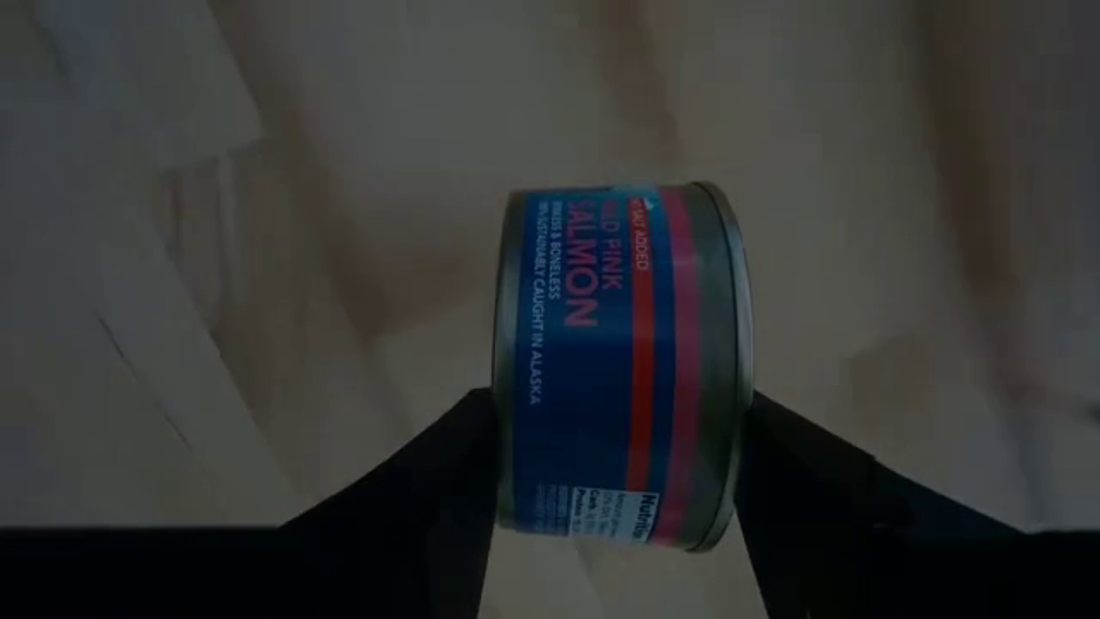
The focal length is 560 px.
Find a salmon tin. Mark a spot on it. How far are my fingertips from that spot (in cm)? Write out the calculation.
Where the fingertips would meet: pixel (608, 408), depth: about 10.9 cm
Salmon tin: pixel (623, 365), depth: about 9.0 cm
Ahead = object depth - fingertip depth = 9.0 - 10.9 = -1.9 cm
Right of the fingertips: about 0.0 cm
Down from the fingertips: about -1.0 cm
Total distance = sqrt(ahead^2 + right^2 + down^2) = sqrt((-1.9)^2 + 0.0^2 + (-1.0)^2) = 2.1 cm
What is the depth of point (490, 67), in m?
0.203
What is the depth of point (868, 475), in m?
0.069
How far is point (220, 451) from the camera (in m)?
0.208
